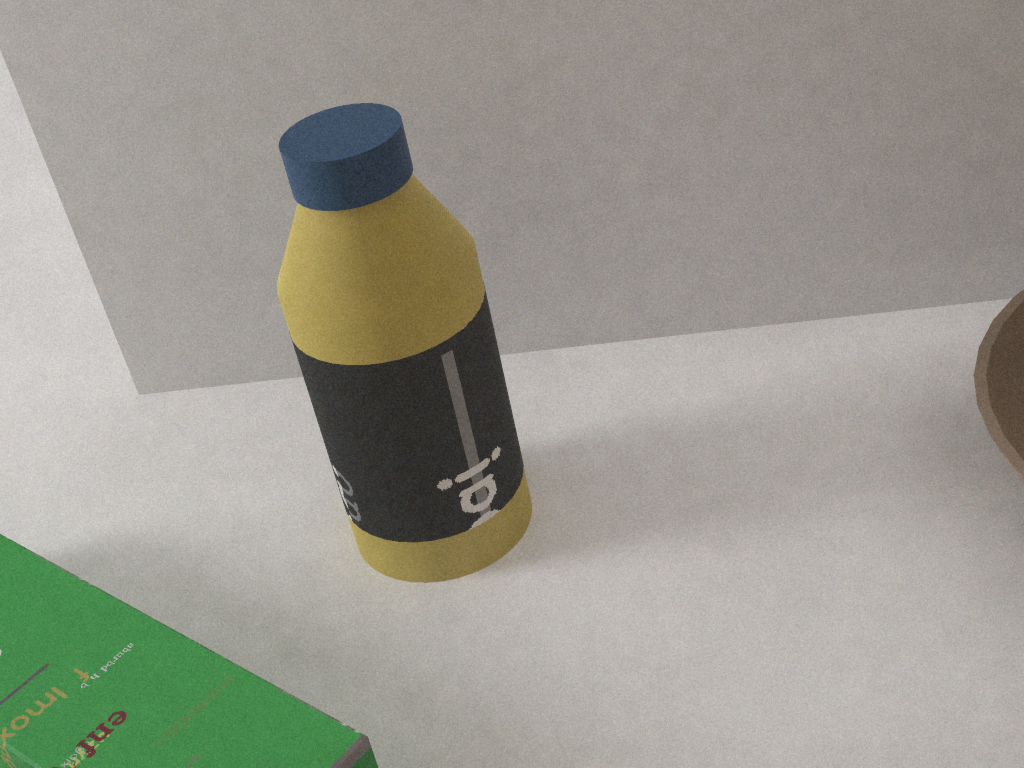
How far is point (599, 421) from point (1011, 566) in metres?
0.13

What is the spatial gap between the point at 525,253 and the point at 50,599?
0.588 feet

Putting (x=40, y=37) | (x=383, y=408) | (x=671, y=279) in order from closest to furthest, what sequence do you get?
(x=383, y=408)
(x=40, y=37)
(x=671, y=279)

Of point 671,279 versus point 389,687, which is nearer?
point 389,687

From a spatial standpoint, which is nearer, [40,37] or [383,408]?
[383,408]

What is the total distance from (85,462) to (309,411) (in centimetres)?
7.4

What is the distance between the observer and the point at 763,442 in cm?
42.2

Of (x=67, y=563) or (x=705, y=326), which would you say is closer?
(x=67, y=563)

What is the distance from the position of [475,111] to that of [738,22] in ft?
0.26

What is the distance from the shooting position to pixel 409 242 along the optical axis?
350 millimetres

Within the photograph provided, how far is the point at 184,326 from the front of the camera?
48.3cm

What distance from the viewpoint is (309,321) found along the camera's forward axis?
1.164 feet

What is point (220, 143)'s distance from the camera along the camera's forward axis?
44.2 cm

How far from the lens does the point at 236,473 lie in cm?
45.5

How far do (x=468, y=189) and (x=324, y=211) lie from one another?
10.5 centimetres

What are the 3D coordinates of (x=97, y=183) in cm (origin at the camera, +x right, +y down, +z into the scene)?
(-12.8, -6.2, 45.3)

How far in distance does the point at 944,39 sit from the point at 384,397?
188 mm

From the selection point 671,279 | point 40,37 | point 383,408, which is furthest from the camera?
point 671,279

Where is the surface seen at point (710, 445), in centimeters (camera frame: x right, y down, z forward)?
(5.8, 1.8, 42.5)

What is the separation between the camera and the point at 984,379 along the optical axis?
14.52 inches

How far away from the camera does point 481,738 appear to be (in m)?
0.35

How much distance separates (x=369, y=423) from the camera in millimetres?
368

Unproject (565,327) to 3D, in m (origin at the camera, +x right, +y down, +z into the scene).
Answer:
(0.017, -0.018, 0.474)
